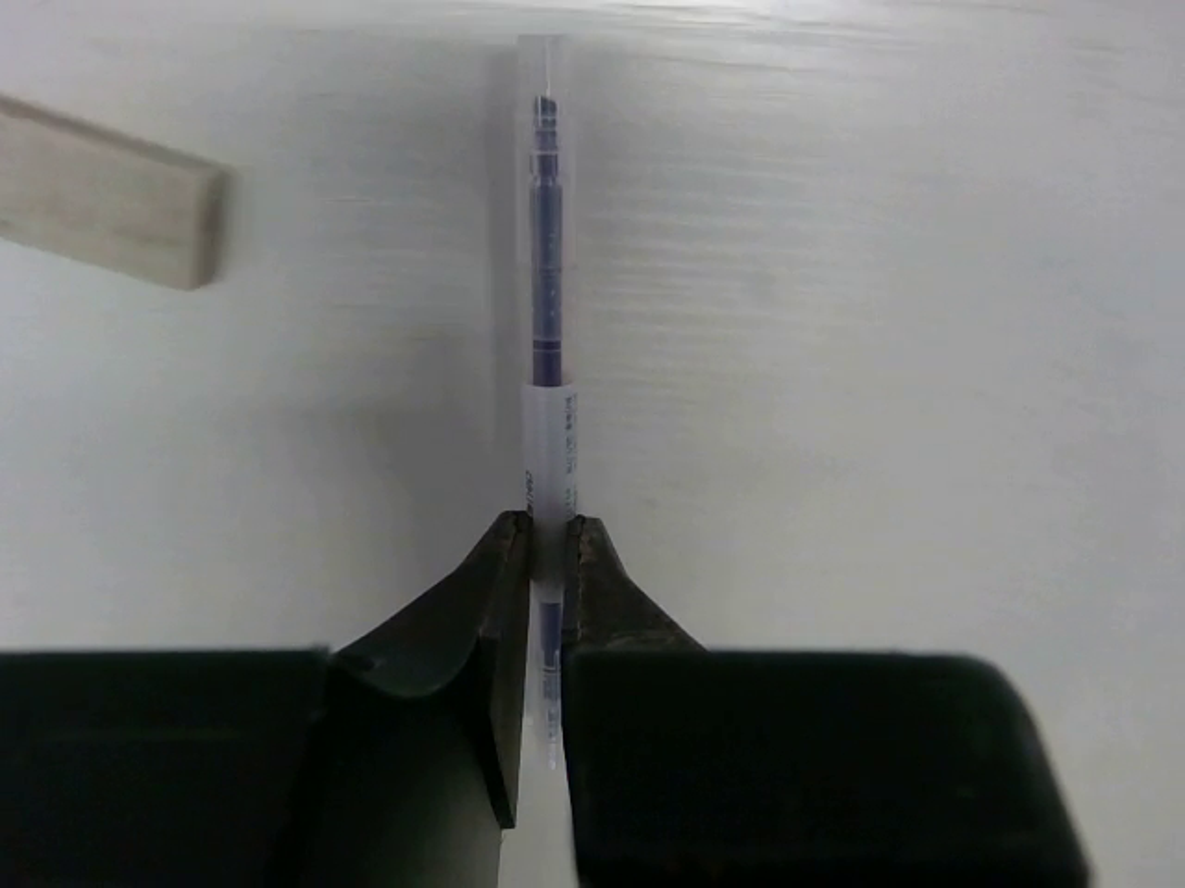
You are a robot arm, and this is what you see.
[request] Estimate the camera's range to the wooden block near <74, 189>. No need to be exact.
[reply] 5 inches
